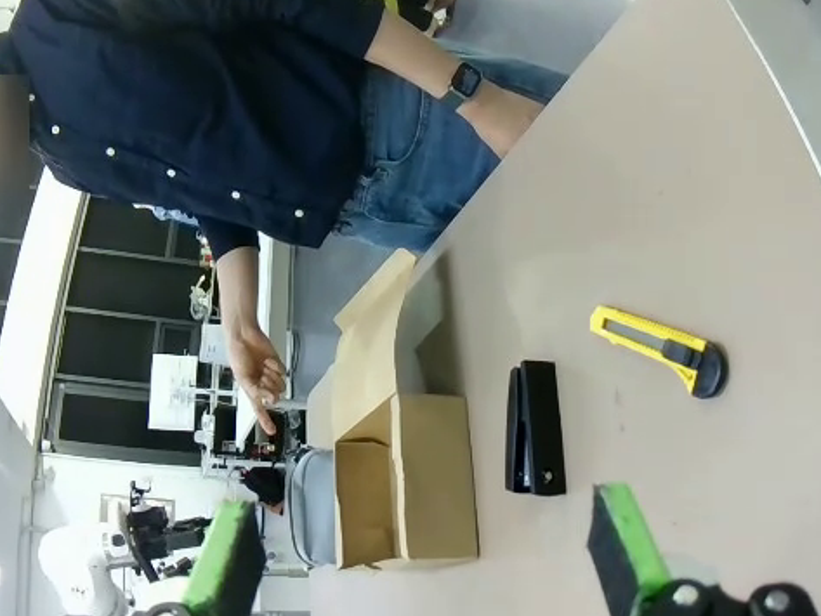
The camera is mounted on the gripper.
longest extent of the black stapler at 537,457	11.7 centimetres
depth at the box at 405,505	61.8 centimetres
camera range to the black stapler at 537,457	51.9 centimetres
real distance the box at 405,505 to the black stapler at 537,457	16.4 centimetres
